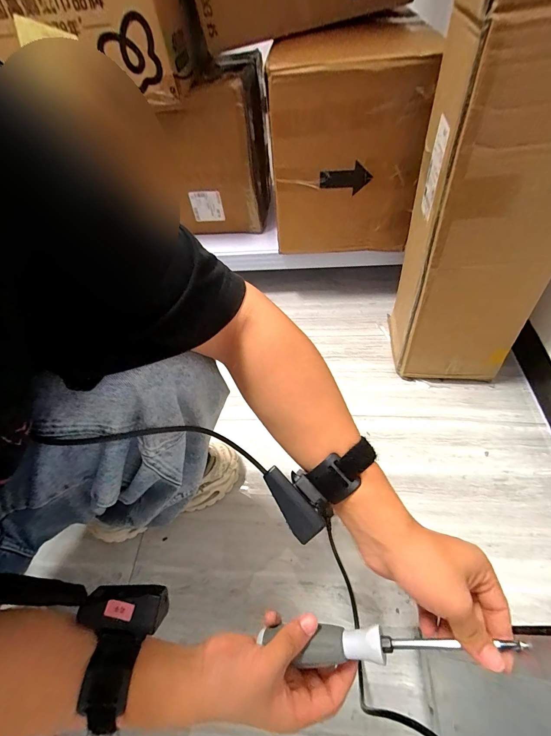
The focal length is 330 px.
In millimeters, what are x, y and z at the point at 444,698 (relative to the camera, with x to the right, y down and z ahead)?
(218, 431, 390)

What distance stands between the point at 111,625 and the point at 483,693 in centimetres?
45.8

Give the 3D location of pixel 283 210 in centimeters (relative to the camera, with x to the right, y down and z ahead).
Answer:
(1.9, -35.7, 79.1)

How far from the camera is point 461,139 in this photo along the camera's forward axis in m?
0.425

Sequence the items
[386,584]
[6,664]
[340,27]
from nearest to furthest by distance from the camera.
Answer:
[6,664] → [386,584] → [340,27]

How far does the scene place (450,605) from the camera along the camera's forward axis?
218mm

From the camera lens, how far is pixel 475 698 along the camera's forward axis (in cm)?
37.7

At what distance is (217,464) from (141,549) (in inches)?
7.58

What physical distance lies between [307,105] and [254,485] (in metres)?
0.708

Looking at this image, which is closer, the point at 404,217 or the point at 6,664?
the point at 6,664

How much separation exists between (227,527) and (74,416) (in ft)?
1.330

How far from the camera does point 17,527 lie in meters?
0.364

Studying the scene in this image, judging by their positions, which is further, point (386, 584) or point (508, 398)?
point (508, 398)

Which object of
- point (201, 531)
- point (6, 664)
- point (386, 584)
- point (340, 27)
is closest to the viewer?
point (6, 664)

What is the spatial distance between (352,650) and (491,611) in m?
0.116

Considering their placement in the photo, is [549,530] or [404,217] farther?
[404,217]

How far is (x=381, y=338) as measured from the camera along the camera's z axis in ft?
2.730

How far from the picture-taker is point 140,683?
0.802 feet

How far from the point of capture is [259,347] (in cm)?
27.1

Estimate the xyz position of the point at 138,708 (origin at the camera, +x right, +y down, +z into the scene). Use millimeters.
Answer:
(-107, 265, 236)

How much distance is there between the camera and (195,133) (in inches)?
31.14

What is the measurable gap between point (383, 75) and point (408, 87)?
46 millimetres

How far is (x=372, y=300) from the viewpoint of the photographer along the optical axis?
3.013ft
